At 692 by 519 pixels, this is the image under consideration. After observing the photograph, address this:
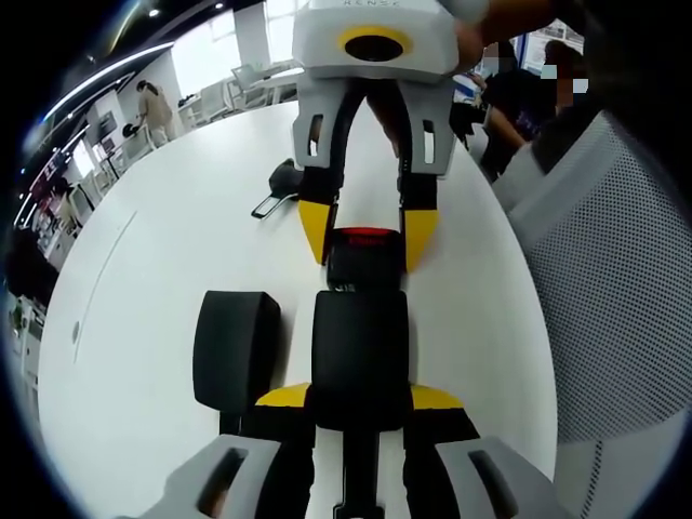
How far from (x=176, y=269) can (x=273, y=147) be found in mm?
230

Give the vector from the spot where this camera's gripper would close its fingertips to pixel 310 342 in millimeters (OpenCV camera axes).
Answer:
(-33, -15, 28)

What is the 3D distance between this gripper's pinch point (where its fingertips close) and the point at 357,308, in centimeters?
4.2

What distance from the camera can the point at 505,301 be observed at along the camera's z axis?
154mm

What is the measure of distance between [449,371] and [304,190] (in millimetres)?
151

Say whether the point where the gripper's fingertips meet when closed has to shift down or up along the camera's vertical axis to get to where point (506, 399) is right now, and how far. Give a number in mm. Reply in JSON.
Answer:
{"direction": "down", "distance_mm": 26}

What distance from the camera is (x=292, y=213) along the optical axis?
0.682 feet

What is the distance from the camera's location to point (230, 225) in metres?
0.20

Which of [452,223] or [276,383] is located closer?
[276,383]

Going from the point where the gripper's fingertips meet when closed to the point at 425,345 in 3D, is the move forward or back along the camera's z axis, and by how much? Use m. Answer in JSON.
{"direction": "forward", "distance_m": 0.024}

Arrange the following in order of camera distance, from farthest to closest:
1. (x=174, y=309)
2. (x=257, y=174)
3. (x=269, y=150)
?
(x=269, y=150)
(x=257, y=174)
(x=174, y=309)

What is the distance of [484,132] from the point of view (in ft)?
2.22

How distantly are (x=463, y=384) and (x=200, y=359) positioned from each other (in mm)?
165

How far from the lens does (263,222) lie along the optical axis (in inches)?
8.01

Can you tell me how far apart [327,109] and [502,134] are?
0.90m

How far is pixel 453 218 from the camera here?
200 millimetres

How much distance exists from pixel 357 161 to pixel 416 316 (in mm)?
202

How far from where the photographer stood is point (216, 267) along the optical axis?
0.18 metres

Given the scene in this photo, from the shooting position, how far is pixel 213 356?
0.359 ft

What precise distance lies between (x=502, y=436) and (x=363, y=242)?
167 millimetres

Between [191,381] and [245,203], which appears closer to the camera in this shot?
[191,381]

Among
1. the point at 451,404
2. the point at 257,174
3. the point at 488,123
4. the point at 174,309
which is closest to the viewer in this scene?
the point at 451,404

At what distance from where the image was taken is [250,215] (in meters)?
0.21

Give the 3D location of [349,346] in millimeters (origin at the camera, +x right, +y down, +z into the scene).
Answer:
(-3, 35, 110)

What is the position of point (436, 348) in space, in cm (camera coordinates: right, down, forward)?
(5.2, 4.8, 13.8)

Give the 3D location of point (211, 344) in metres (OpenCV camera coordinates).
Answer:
(-0.087, 0.041, 0.112)

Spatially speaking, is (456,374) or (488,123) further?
(488,123)
